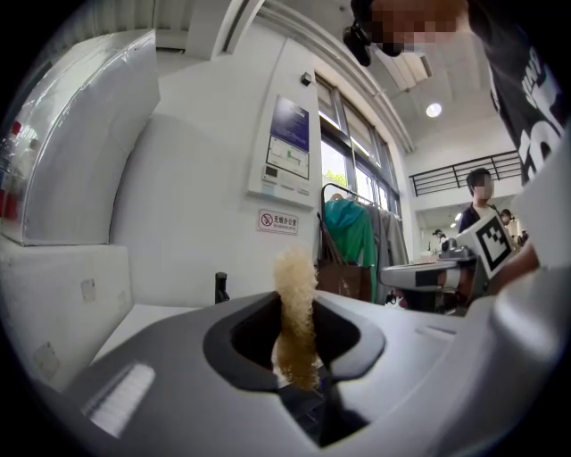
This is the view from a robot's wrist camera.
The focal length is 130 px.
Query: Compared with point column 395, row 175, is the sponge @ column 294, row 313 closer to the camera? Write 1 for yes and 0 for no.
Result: 1
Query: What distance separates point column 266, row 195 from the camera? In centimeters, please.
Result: roughly 66.3 centimeters
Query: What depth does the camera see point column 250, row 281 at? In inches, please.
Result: roughly 24.0 inches
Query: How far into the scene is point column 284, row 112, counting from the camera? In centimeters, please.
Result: roughly 78.4 centimeters
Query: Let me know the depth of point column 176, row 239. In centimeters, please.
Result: roughly 45.2 centimeters
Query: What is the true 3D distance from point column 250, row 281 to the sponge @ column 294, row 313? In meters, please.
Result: roughly 0.596 meters
